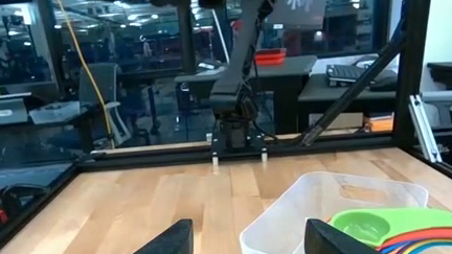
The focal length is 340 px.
(1) Is the basket at pixel (292,227) to the gripper's left or to its right?
Solution: right
(2) How far past the fingertips, in the pointing direction, is the basket at pixel (292,227)? No need to be exact.
Solution: 27 cm
